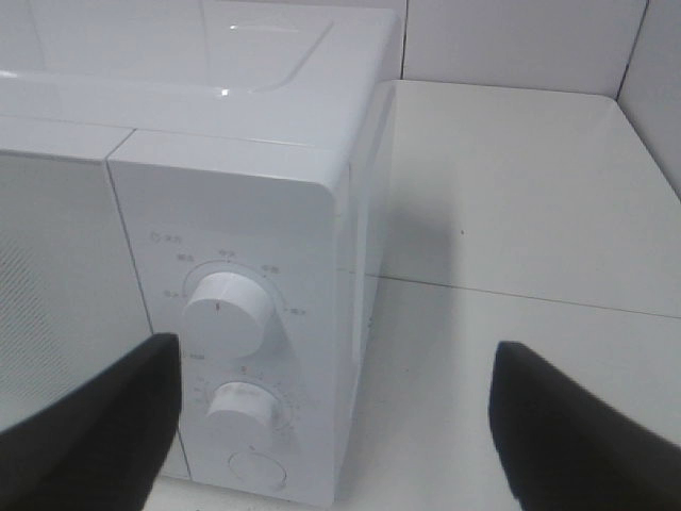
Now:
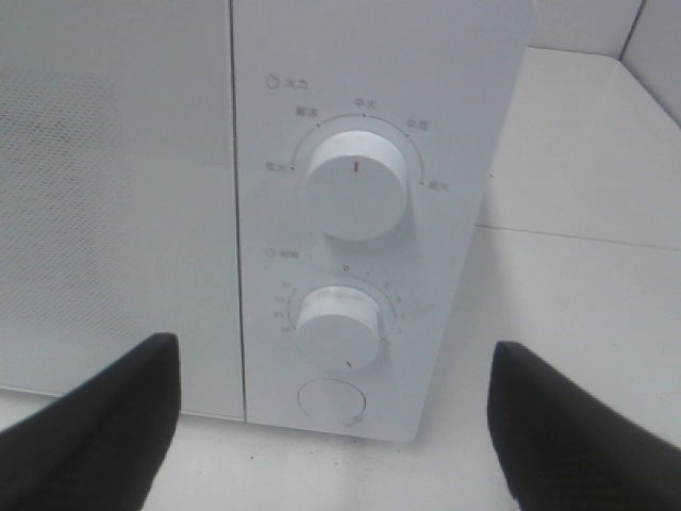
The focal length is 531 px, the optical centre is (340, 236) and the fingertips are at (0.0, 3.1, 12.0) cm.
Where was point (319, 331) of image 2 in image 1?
[222, 422]
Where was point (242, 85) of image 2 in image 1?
[133, 239]
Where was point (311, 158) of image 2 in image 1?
[194, 290]
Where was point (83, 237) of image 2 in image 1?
[49, 336]
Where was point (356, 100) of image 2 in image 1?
[220, 251]
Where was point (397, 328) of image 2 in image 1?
[296, 416]
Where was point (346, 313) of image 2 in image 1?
[240, 409]
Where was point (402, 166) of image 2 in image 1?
[262, 301]
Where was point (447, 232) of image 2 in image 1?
[316, 347]
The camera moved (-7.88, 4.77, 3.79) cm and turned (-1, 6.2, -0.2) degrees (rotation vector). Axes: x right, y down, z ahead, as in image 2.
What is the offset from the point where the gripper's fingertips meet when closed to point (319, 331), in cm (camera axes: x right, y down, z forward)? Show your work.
Same point in image 1: (222, 422)
Lens distortion: small
With the camera's turn undone = (222, 422) rotated by (1, -6.2, 0.2) degrees = (160, 417)
Disparity in x = 160 - 319 = -159 px
Pixels from centre = 160 - 340 = -180 px
Depth = (focal length * move right - pixels from centre * move ahead) / disparity = (531 * (-7.88) - (-180) * 3.79) / (-159) = (-4184.28 - (-682.2)) / (-159) = -3502.08 / (-159) = 22.0 cm
Right of the camera = (x - centre x) * depth / focal length = (319 - 340) * 22.0 / 531 = -0.9 cm
Down from the camera = (y - centre y) * depth / focal length = (331 - 236) * 22.0 / 531 = 3.9 cm
From the fingertips = (right, down, depth) - fingertips = (-0.9, 3.9, 22.0) - (0.0, 3.1, 12.0) = (-0.9, 0.8, 10.0) cm
If I closed now, would that point be between the fingertips? no
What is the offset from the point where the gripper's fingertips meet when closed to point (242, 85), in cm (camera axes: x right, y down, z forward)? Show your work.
Same point in image 1: (133, 239)
Lens distortion: small
With the camera's turn undone = (133, 239) rotated by (1, -6.2, 0.2) degrees = (64, 229)
Disparity in x = 64 - 242 = -178 px
Pixels from centre = 64 - 340 = -276 px
Depth = (focal length * move right - pixels from centre * move ahead) / disparity = (531 * (-7.88) - (-276) * 3.79) / (-178) = (-4184.28 - (-1046.04)) / (-178) = -3138.24 / (-178) = 17.6 cm
Right of the camera = (x - centre x) * depth / focal length = (242 - 340) * 17.6 / 531 = -3.2 cm
Down from the camera = (y - centre y) * depth / focal length = (85 - 236) * 17.6 / 531 = -5.0 cm
From the fingertips = (right, down, depth) - fingertips = (-3.2, -5.0, 17.6) - (0.0, 3.1, 12.0) = (-3.2, -8.1, 5.6) cm
If I closed now, would that point be between the fingertips? no
